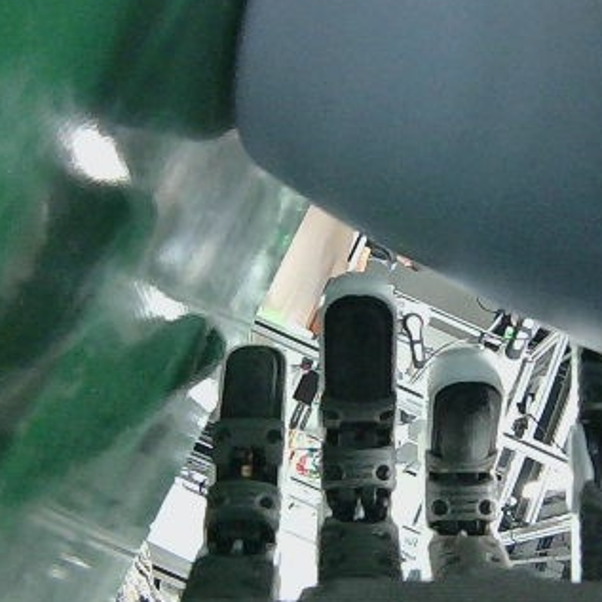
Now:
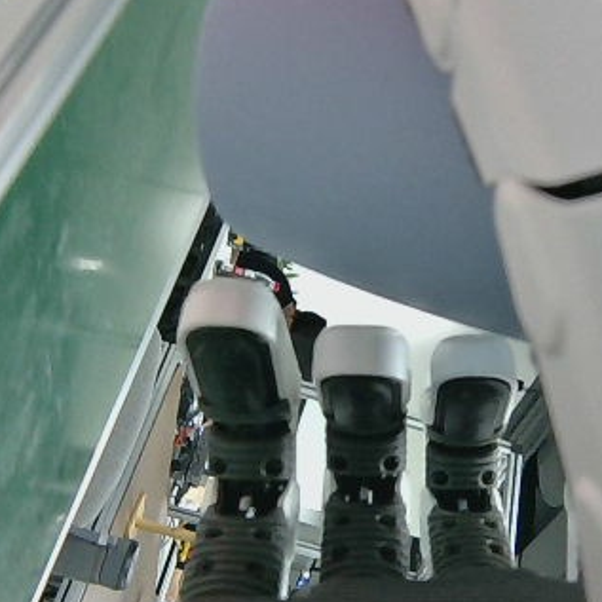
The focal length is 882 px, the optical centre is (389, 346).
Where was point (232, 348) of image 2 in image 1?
moved
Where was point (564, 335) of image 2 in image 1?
moved
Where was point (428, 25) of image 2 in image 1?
moved
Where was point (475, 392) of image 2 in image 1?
moved
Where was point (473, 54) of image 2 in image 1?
moved
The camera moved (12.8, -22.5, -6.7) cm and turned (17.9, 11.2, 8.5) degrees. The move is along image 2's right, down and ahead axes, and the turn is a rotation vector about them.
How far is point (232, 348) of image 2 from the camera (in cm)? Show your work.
Same point in image 1: it moved, so can't triangulate
Estimated depth ≈ 16.8 cm
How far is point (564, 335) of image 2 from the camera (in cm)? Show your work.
Same point in image 1: it moved, so can't triangulate
Estimated depth ≈ 7.4 cm
